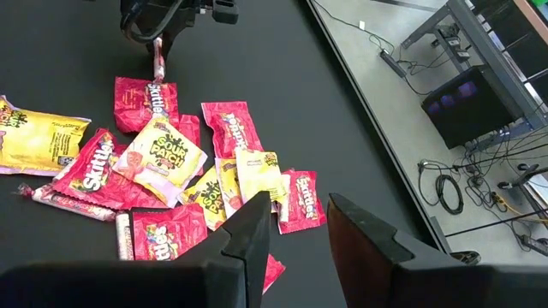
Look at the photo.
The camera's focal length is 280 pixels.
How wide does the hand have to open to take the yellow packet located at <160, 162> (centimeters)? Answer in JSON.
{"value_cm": 7.4}
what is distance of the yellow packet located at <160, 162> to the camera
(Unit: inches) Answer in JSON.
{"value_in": 12.0}
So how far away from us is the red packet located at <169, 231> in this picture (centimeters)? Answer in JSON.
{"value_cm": 29.6}
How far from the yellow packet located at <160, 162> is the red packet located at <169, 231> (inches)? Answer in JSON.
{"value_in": 3.0}
